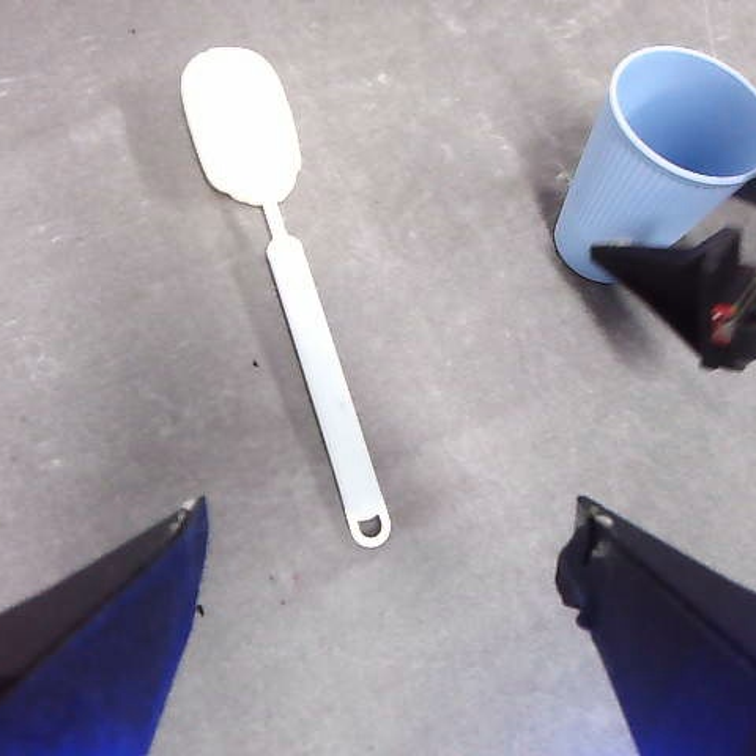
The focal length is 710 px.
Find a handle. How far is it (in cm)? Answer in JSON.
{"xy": [303, 284], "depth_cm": 37.5}
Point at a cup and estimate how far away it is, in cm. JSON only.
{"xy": [684, 133], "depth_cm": 38.2}
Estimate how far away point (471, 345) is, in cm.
39.5
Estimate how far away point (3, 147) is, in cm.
40.0
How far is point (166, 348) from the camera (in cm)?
36.6
